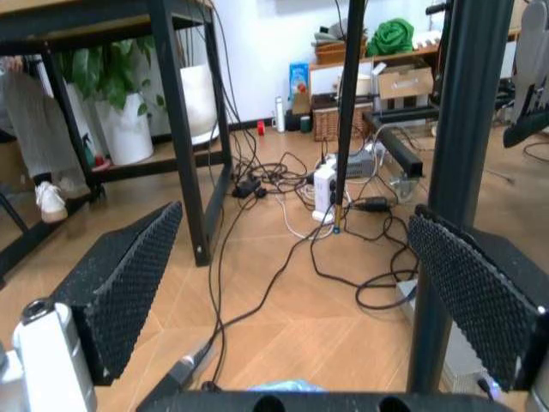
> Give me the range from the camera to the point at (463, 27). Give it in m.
0.264 m
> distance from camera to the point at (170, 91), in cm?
88.0 cm
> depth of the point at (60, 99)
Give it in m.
1.560 m
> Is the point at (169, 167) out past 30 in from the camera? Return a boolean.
true
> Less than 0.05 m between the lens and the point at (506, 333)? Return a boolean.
false
